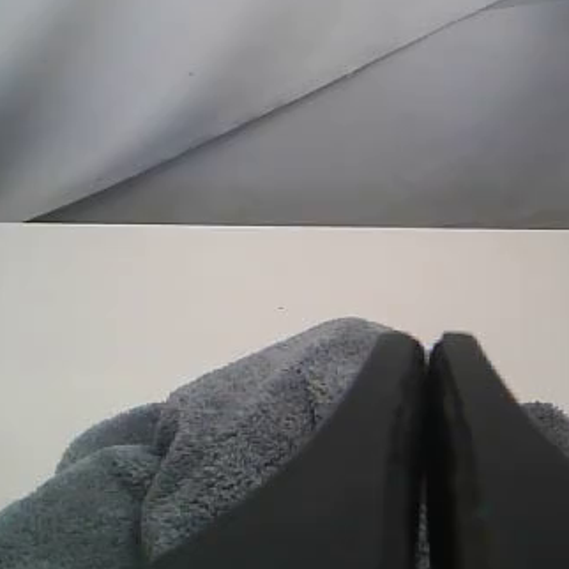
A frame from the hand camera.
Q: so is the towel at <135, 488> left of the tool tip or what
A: yes
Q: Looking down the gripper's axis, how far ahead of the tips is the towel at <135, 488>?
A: about 187 millimeters
